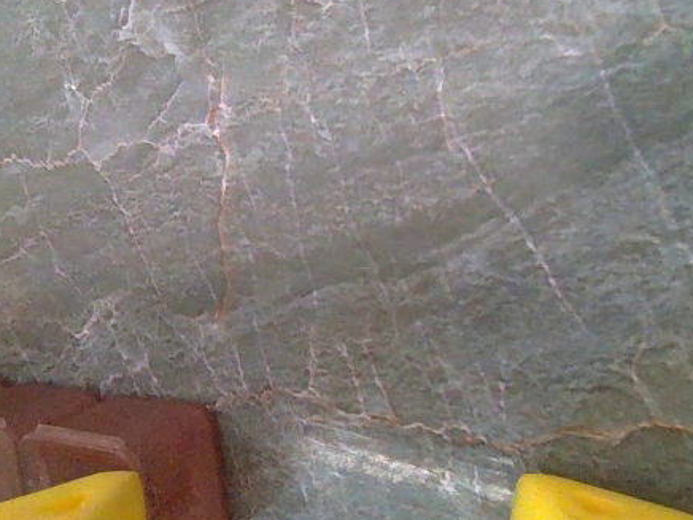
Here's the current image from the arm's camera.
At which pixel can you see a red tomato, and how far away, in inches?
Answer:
The camera can't see the red tomato from here.
Need to know the nearer one: the table @ 449,131 or the spot at 123,107.
Answer:
the table @ 449,131
